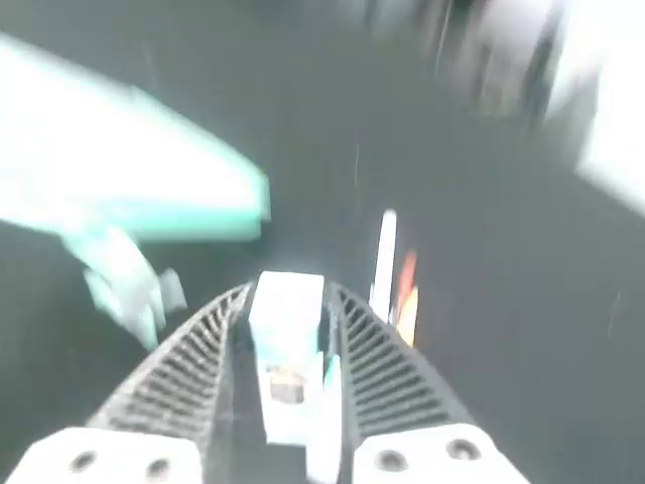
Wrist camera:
What distance is the orange pen at [406, 303] from the camera at? A rough figure will do. Answer: 14 in
For the log: distance between the small white block at [287, 342] and the orange pen at [406, 303]? A rough figure will do. Answer: 10 in
What's the distance to point [380, 125] from the camera position? A rough figure will do. Answer: 18 in
I want to know how far the small white block at [287, 342] is from the camera. A rough figure will do. Answer: 5 in
Say whether point [195, 403] is located less than 6.3 in from the camera that shot this. Write 1 for yes and 0 for no. Answer: 1
Which object, point [298, 226] or point [386, 124], has more distance to the camera? Answer: point [386, 124]
